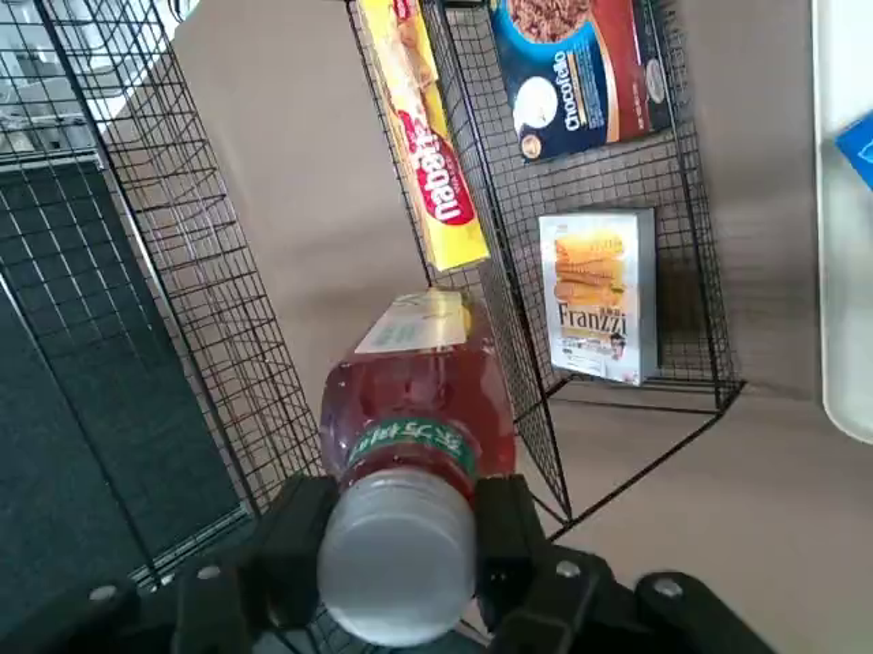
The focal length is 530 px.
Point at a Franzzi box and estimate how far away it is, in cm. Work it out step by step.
Pixel: (599, 293)
Opposite edges: (596, 211), (601, 378)
Size in the image = √((601 − 596)² + (378 − 211)²) = 167 px
Actual size ≈ 16.1 cm
Depth = focal length × actual size / size in the image = 530 × 16.1 / 167 = 51.1 cm
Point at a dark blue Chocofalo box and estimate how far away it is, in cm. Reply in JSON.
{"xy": [576, 71], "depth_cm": 41.0}
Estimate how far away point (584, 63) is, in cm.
40.4
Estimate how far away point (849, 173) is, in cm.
36.7
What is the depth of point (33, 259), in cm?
142.5
